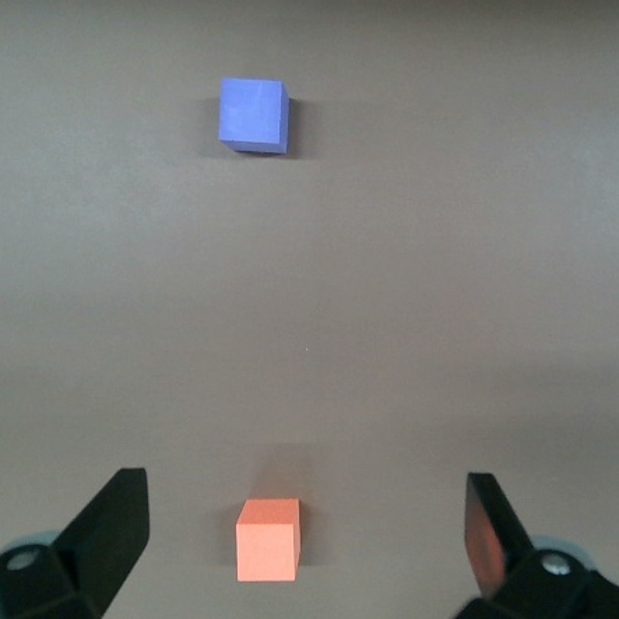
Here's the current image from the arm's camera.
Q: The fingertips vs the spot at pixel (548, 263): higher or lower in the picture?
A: The fingertips are lower in the picture.
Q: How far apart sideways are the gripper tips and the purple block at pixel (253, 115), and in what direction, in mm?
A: About 77 mm left, I think.
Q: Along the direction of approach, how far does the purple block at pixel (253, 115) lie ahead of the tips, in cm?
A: About 39.0 cm, forward only.
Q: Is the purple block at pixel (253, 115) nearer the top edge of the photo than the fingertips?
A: Yes.
